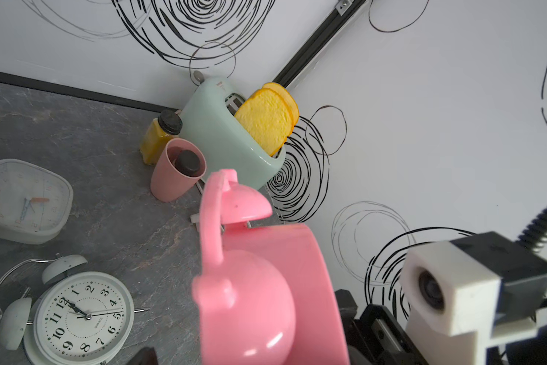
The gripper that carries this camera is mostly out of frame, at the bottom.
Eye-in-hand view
Question: Move the jaws to point at the yellow bottle: how far each way (centimetres)? Return JSON. Use signs: + is left and up.
Answer: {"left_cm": 14.7, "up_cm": 1.7}

Question: How far does the TCP still need to travel forward to reach the level of the pink cup (centimetres)? Return JSON.
Answer: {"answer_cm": 35.1}

Question: Is the alarm clock at column 17, row 208 inside 20 cm of the manipulator's finger tips? Return JSON.
Answer: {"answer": false}

Question: Which way must you shift to be aligned with the pink cup: left or right? Return JSON.
Answer: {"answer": "left"}

Question: Would the hand remain short of the yellow bottle following a 21 cm forward move along its axis? Return JSON.
Answer: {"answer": true}

